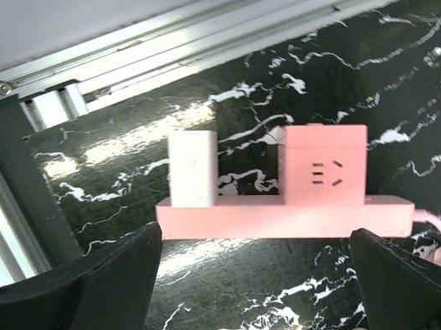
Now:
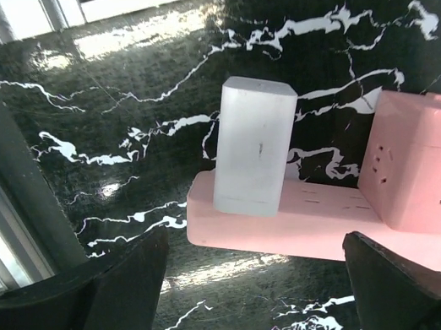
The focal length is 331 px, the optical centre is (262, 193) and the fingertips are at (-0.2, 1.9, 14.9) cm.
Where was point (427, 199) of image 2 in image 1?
[303, 181]
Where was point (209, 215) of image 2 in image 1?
[170, 213]
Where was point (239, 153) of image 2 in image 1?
[182, 168]
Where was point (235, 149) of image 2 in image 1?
[179, 166]
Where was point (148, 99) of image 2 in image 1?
[129, 152]
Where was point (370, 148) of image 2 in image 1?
[279, 165]
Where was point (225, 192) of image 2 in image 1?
[176, 194]
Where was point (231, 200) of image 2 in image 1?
[181, 199]
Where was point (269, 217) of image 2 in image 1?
[209, 210]
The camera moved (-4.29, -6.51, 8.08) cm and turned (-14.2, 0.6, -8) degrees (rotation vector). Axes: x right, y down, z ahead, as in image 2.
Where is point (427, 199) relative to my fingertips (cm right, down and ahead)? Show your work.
Same point in image 1: (303, 181)
Lens distortion: small
Corrected for the turn = (303, 181) rotated by (14.2, -0.6, 8) degrees = (308, 103)
Shift in x = 308 - 427 = -119 px
Pixels from centre = 308 - 262 = 46 px
Depth = (focal length * move right - pixels from centre * move ahead) / shift = (331 * (-4.29) - 46 * 8.08) / (-119) = (-1419.99 - 371.68) / (-119) = -1791.67 / (-119) = 15.1 cm
Right of the camera = (x - centre x) * depth / focal length = (427 - 262) * 15.1 / 331 = 7.5 cm
Down from the camera = (y - centre y) * depth / focal length = (199 - 193) * 15.1 / 331 = 0.3 cm
Offset = (right, down, depth) - fingertips = (7.5, 0.3, 15.1) - (-0.2, 1.9, 14.9) = (7.7, -1.6, 0.2) cm
Is that point where the fingertips would close? no
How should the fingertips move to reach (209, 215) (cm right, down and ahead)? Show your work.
Same point in image 1: (170, 213)
Lens distortion: small
Corrected for the turn = (170, 213) rotated by (14.2, -0.6, 8) degrees = (168, 117)
Shift in y = 117 - 215 = -98 px
Pixels from centre = 117 - 193 = -76 px
Depth = (focal length * move down - pixels from centre * move ahead) / shift = (331 * (-6.51) - (-76) * 8.08) / (-98) = (-2154.81 - (-614.08)) / (-98) = -1540.73 / (-98) = 15.7 cm
Right of the camera = (x - centre x) * depth / focal length = (209 - 262) * 15.7 / 331 = -2.5 cm
Down from the camera = (y - centre y) * depth / focal length = (215 - 193) * 15.7 / 331 = 1.0 cm
Offset = (right, down, depth) - fingertips = (-2.5, 1.0, 15.7) - (-0.2, 1.9, 14.9) = (-2.3, -0.9, 0.8) cm
Is that point where the fingertips would close? maybe
